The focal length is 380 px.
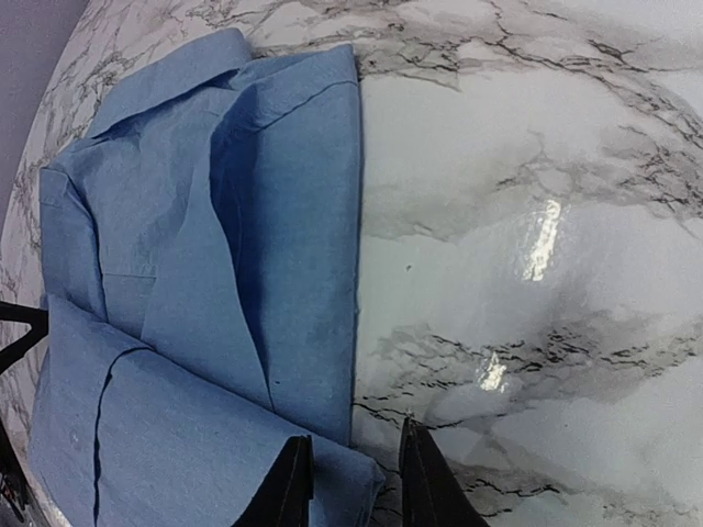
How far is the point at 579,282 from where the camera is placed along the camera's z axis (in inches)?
3.94

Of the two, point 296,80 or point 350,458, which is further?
point 296,80

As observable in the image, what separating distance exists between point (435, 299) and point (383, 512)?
8.1 cm

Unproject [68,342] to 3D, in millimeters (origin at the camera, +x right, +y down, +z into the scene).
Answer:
(-156, 46, 174)

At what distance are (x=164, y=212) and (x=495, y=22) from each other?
0.179 metres

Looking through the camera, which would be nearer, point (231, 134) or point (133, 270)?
point (231, 134)

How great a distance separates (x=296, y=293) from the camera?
138 mm

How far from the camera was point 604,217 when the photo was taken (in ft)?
0.322

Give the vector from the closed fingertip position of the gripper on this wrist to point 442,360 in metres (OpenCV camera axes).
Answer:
(0.031, -0.020, 0.024)

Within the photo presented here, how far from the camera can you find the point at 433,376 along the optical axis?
0.386 feet

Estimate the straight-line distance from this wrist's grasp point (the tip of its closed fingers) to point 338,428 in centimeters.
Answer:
3.5

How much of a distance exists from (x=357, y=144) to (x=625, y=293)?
0.352ft

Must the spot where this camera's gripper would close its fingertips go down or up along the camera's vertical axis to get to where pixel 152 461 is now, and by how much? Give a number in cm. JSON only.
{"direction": "down", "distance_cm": 3.5}

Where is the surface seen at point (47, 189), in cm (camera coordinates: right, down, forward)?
(-22.4, -5.5, 22.4)

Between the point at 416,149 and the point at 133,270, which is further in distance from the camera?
the point at 133,270

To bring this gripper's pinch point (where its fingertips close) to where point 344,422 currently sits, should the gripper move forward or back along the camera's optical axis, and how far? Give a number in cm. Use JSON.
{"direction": "forward", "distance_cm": 3.4}

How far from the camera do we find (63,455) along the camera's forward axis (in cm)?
15.9

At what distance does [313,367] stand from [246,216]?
66 millimetres

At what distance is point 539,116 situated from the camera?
11.1 centimetres

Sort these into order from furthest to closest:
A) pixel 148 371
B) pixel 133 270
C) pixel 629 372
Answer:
pixel 133 270
pixel 148 371
pixel 629 372

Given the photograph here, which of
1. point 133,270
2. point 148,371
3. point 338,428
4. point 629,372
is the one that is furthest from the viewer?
point 133,270

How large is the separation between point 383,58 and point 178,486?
19.8 cm

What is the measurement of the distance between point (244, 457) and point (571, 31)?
0.653 ft

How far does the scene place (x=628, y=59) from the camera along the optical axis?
0.096 m

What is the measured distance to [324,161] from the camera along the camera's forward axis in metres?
0.143

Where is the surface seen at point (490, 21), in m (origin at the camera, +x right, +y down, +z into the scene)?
(0.059, -0.096, 0.122)

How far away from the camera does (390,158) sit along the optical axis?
0.444ft
